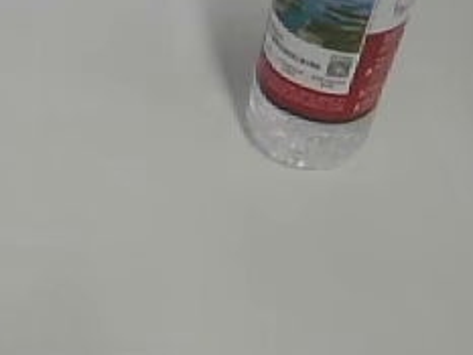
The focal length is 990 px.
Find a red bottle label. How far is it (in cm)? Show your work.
Position in the image: (338, 17)
Edges: (271, 13), (397, 45)
Span in the image = √((397 − 271)² + (45 − 13)²) = 130 px
Physical span ≈ 5.7 cm
Depth = focal length × physical span / span in the image = 990 × 5.7 / 130 = 43.4 cm
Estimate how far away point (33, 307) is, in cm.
41.4
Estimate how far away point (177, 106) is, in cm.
51.0
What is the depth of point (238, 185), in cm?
47.5
